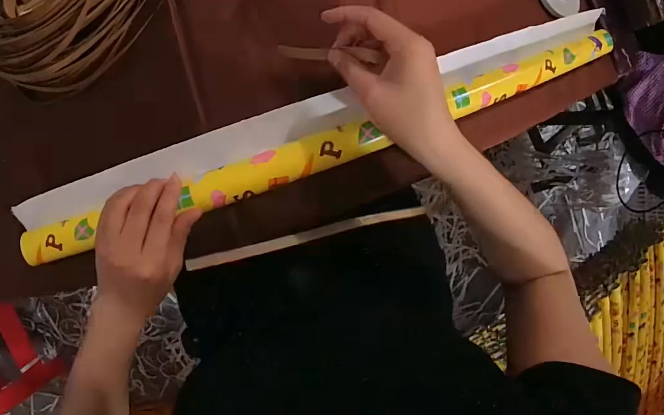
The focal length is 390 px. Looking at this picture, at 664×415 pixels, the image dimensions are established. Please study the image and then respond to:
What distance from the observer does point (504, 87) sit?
353mm

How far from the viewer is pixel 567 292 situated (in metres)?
0.291

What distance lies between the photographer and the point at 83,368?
0.958 ft

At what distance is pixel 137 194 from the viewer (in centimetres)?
28.3

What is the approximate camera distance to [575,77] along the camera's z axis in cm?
38.7

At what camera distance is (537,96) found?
0.377 meters

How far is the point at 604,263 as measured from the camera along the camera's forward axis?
2.585 ft

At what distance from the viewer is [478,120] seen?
36.3 cm

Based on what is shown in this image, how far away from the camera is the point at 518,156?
3.886 ft
